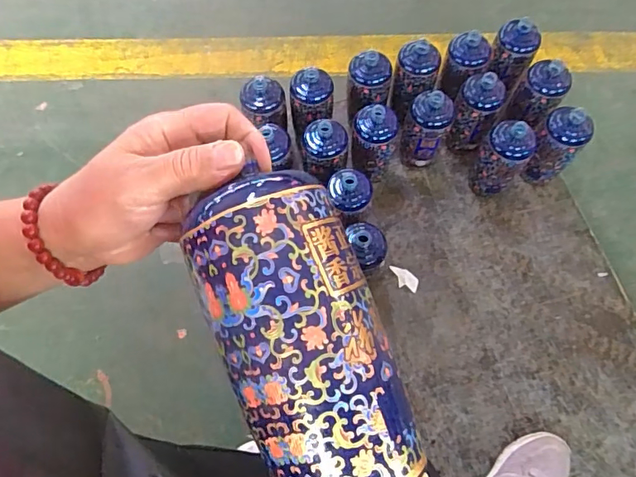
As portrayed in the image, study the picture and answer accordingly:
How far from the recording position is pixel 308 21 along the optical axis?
52.98 inches

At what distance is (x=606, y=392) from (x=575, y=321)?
12.7 centimetres

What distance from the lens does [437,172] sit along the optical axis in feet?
3.285

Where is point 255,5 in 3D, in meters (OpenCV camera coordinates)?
(-0.170, -0.634, 1.323)

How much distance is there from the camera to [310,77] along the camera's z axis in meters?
0.880

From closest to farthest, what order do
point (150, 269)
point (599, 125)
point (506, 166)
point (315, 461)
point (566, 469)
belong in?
point (315, 461), point (566, 469), point (506, 166), point (150, 269), point (599, 125)

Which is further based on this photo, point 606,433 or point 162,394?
point 162,394

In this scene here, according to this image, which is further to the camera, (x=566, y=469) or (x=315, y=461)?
(x=566, y=469)

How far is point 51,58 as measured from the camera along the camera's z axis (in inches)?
48.03

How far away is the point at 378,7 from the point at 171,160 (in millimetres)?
1273

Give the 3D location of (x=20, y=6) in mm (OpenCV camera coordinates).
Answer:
(-799, -624, 1306)

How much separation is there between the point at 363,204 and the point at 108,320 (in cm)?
56.3

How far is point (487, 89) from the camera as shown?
2.877ft

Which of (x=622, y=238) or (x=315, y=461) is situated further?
(x=622, y=238)

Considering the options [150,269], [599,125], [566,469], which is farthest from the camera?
[599,125]

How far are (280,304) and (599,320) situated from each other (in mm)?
859

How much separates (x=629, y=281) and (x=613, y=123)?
405mm

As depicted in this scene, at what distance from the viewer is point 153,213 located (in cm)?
25.7

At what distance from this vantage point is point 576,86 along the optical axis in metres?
1.195

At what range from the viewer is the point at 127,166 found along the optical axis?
0.247m

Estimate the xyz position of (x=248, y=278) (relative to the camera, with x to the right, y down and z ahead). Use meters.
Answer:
(-0.031, 0.018, 0.221)

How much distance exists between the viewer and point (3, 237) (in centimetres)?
26.6

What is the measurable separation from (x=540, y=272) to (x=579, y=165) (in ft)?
1.163
